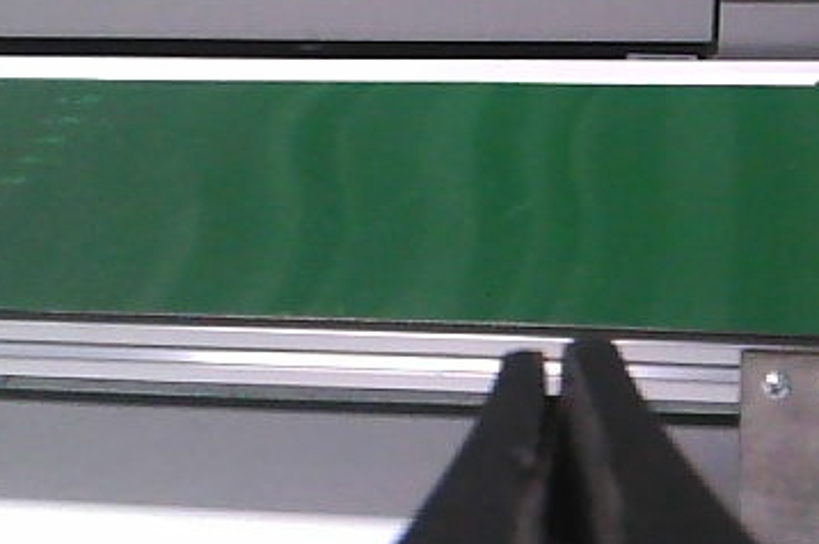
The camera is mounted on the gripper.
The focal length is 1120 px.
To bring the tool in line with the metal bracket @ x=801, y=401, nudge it right.
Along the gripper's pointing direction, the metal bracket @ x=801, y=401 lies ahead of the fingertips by 0.153 m.
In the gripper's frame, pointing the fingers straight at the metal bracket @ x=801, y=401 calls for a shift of 0.062 m to the right and 0.100 m down.
